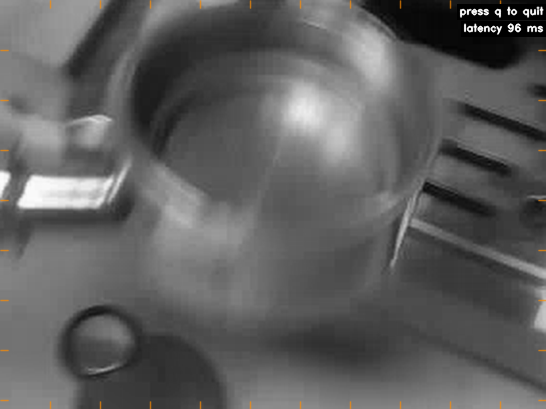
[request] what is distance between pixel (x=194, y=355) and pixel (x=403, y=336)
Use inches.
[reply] 2.8
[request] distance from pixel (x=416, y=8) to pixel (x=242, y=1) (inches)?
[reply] 6.9
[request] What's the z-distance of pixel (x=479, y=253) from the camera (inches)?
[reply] 13.8
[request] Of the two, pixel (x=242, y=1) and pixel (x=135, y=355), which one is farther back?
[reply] pixel (x=135, y=355)
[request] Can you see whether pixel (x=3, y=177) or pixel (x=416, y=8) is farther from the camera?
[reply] pixel (x=416, y=8)
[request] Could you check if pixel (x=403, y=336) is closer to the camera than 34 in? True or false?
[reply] True
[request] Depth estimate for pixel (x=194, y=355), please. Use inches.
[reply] 15.5
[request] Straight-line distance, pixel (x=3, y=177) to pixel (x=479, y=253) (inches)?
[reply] 6.7
